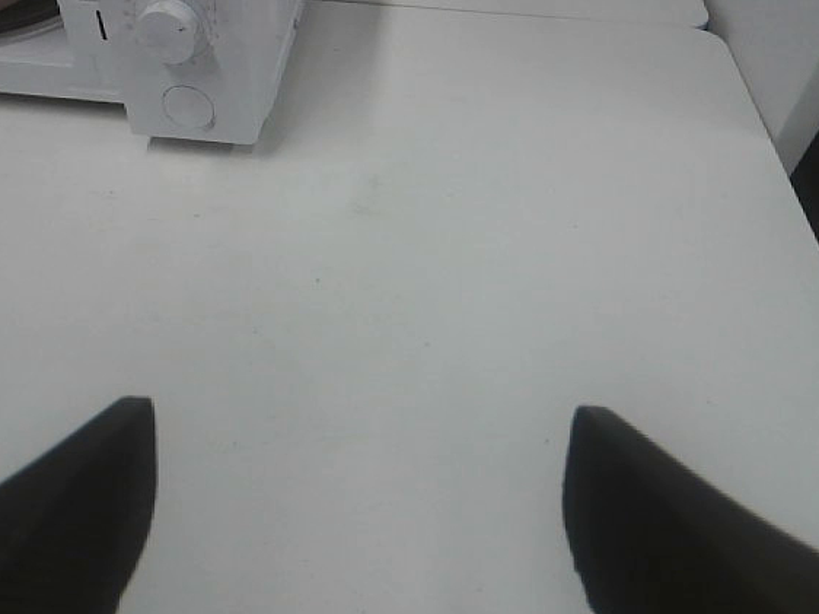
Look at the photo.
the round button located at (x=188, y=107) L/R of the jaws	Left.
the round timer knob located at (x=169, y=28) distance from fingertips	38.7 centimeters.
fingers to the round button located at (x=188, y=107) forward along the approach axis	41.2 centimeters.
